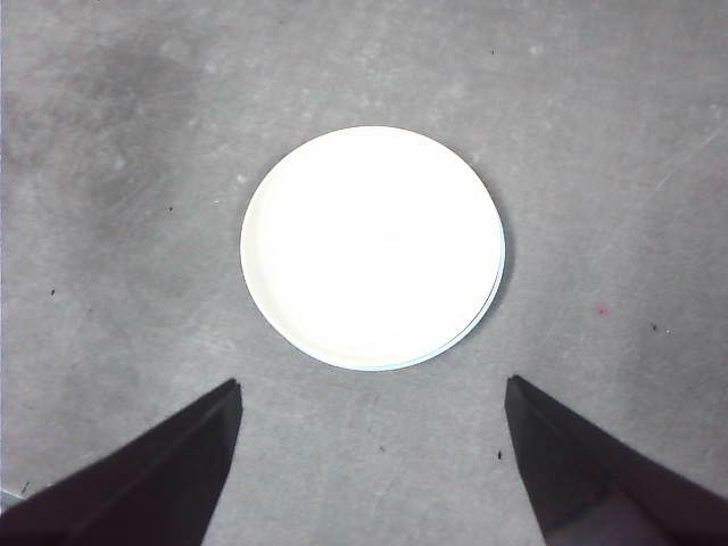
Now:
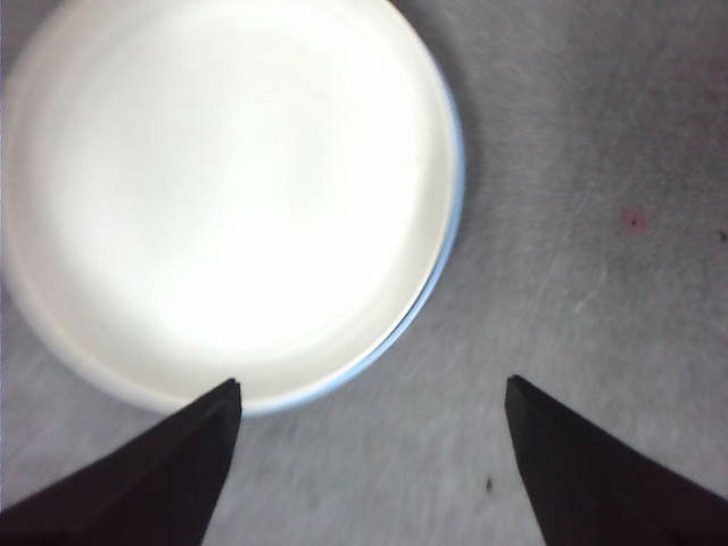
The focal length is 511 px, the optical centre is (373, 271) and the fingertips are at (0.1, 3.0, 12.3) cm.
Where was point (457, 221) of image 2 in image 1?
[498, 287]
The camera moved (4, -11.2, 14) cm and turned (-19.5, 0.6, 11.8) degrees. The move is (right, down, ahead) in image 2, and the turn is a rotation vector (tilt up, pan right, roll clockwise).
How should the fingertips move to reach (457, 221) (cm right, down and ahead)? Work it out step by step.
Same point in image 1: (498, 287)
Lens distortion: small
Without the rotation = (498, 287) rotated by (19.5, -0.6, -11.8) degrees = (481, 82)
Parallax in y = 82 − 221 = -139 px
Pixels from centre = 82 − 271 = -189 px
Depth = (focal length × move down − pixels from centre × move ahead) ÷ parallax = (511 × (-11.2) − (-189) × 14) ÷ (-139) = (-5723.2 − (-2646)) ÷ (-139) = -3077.2 ÷ (-139) = 22.1 cm
Right of the camera = (x − centre x) × depth ÷ focal length = (457 − 373) × 22.1 ÷ 511 = 3.6 cm
Down from the camera = (y − centre y) × depth ÷ focal length = (221 − 271) × 22.1 ÷ 511 = -2.2 cm
Offset = (right, down, depth) − fingertips = (3.6, -2.2, 22.1) − (0.1, 3.0, 12.3) = (3.5, -5.2, 9.8) cm
Is that point where the fingertips would close? no
